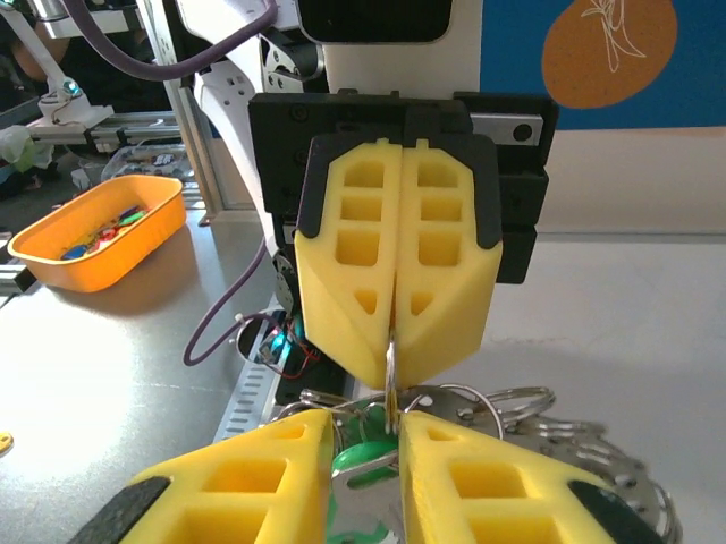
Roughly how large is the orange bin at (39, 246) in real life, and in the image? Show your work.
True size ~ 24.0 cm
Opposite edges: (35, 277), (181, 188)
Size in the image = sqrt((181 - 35)**2 + (277 - 188)**2) = 171 px
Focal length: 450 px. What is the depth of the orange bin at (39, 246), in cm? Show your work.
Distance = focal length * true size / size in the image = 450 * 24.0 / 171 = 63.2 cm
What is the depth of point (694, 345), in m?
0.483
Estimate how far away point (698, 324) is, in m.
0.507
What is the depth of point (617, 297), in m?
0.551
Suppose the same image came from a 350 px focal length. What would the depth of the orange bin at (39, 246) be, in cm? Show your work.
Distance = focal length * true size / size in the image = 350 * 24.0 / 171 = 49.1 cm
